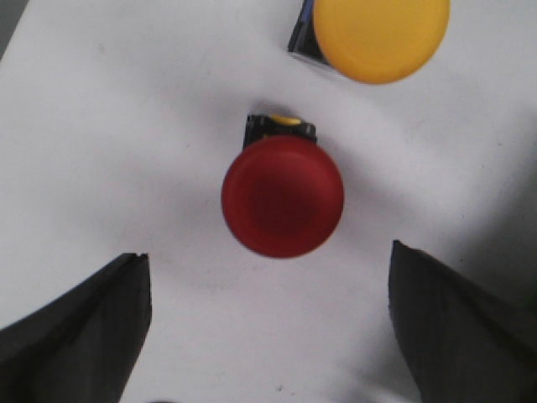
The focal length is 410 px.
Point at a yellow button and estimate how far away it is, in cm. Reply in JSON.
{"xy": [381, 35], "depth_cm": 11.8}
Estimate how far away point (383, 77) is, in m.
0.121
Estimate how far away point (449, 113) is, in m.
0.199
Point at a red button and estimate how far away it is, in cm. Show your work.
Location: (282, 196)
Edge pixels: (229, 167), (342, 211)
Size in pixels = √((342 - 229)² + (211 - 167)²) = 121 px
Physical size ≈ 3.8 cm
Distance = focal length × physical size / size in pixels = 410 × 3.8 / 121 = 12.9 cm
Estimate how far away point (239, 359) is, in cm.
22.5
